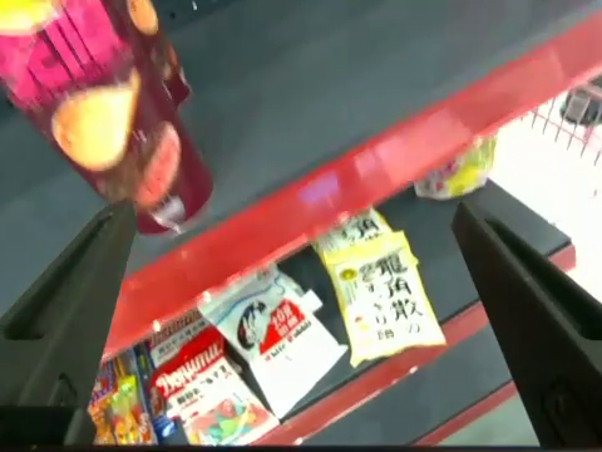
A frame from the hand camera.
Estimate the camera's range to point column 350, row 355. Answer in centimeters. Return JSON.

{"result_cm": 60.4}

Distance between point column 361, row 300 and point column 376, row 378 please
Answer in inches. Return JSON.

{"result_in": 4.4}

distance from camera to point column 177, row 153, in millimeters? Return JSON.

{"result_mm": 226}

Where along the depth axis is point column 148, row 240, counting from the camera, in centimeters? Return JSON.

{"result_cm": 25.6}

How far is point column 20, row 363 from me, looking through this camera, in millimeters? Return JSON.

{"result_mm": 69}

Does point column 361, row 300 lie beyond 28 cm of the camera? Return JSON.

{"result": true}

